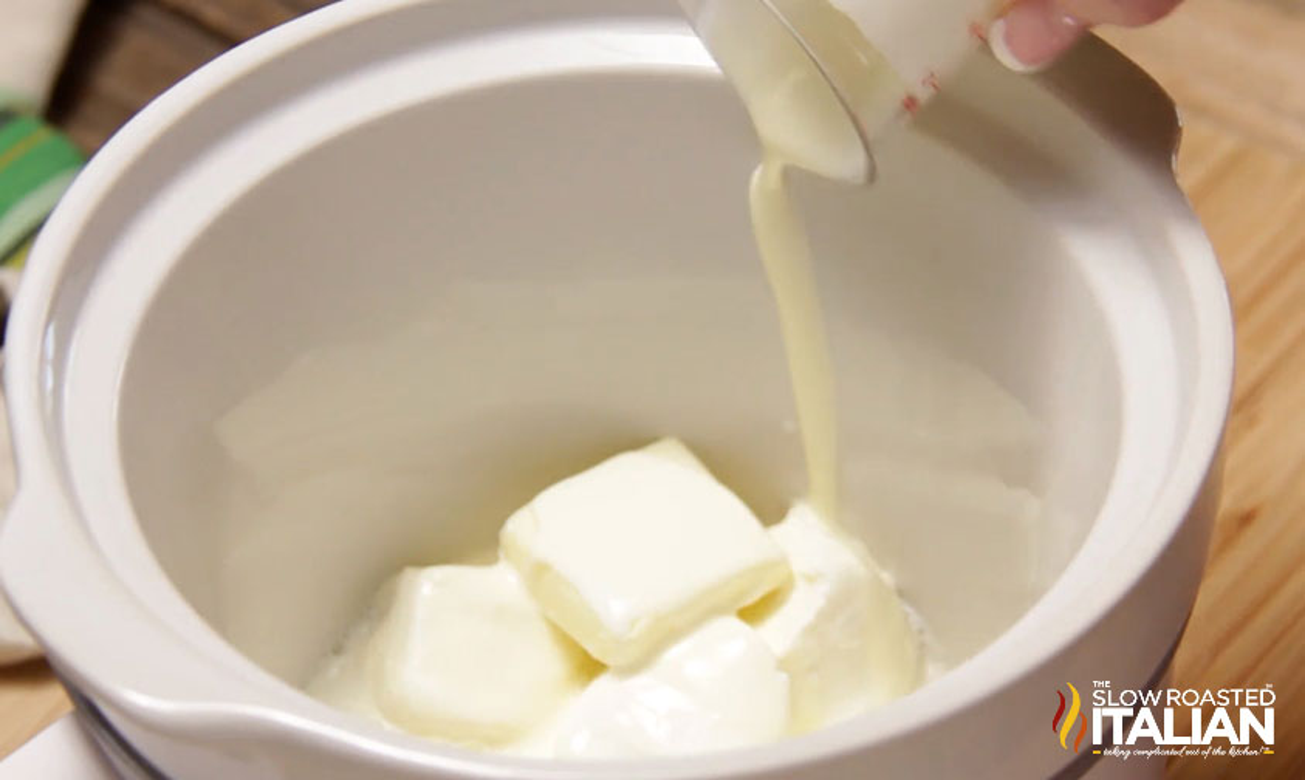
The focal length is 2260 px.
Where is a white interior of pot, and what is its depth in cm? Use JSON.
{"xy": [607, 347], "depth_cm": 48.7}
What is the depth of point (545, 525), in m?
0.474
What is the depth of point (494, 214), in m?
0.462
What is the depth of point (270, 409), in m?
0.453
